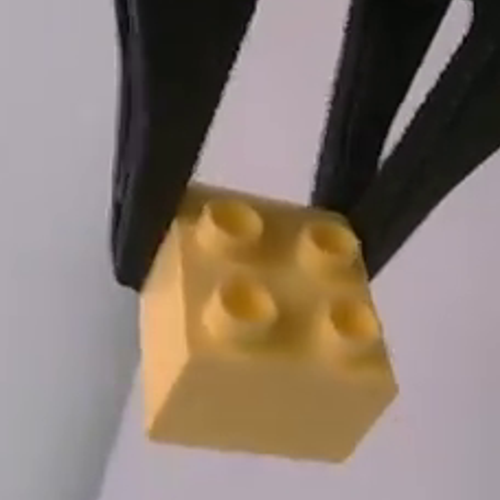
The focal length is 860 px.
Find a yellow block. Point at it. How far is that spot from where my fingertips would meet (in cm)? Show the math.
Where the fingertips would meet: pixel (242, 457), depth ~ 9.5 cm
Yellow block: pixel (270, 332), depth ~ 11.4 cm
Ahead = object depth - fingertip depth = 11.4 - 9.5 = 1.9 cm
Right of the fingertips ~ 0.4 cm
Down from the fingertips ~ -1.0 cm
Distance = sqrt(ahead**2 + right**2 + down**2) = sqrt(1.9**2 + 0.4**2 + (-1.0)**2) = 2.2 cm
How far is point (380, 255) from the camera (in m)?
0.137
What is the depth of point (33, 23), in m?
0.459
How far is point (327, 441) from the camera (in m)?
0.120
